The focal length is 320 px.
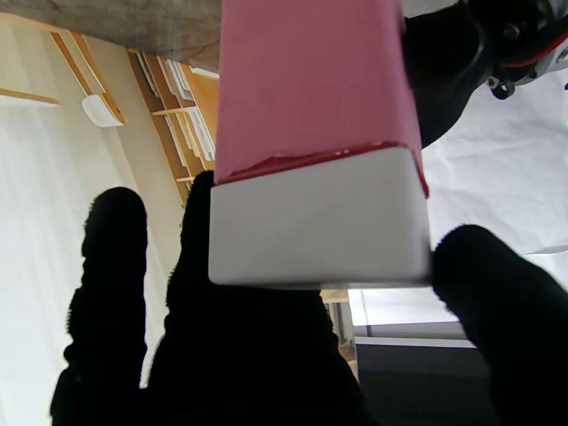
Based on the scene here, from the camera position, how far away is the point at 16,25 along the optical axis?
361 mm

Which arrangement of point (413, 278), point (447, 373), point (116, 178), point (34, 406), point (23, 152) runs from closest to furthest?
1. point (413, 278)
2. point (34, 406)
3. point (23, 152)
4. point (116, 178)
5. point (447, 373)

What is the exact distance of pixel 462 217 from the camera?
5.130 ft

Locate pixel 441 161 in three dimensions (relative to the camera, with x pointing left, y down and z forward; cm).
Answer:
(-73.3, -24.2, 157.5)

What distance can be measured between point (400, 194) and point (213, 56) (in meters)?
0.59

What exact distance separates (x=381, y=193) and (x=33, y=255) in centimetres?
34.9

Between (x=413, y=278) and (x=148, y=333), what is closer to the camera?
(x=413, y=278)

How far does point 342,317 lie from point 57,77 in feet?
3.06

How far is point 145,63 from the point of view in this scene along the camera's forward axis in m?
0.51

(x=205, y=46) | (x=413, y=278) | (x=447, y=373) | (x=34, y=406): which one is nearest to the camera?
(x=413, y=278)

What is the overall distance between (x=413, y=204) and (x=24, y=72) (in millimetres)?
457

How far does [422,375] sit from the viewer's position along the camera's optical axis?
347.7 cm

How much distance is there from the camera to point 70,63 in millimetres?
401

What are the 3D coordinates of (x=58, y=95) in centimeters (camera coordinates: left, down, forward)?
(27.5, -14.4, 37.2)

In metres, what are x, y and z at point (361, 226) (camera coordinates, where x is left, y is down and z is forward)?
(-0.017, 0.003, 0.075)

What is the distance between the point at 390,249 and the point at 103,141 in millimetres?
424

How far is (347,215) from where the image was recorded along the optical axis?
0.08 m

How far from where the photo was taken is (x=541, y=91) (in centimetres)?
142.7

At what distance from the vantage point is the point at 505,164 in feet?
4.89

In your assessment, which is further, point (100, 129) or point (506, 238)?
point (506, 238)

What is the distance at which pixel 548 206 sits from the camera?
144.3cm

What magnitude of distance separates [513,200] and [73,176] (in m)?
1.68

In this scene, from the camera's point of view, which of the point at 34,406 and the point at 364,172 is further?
the point at 34,406
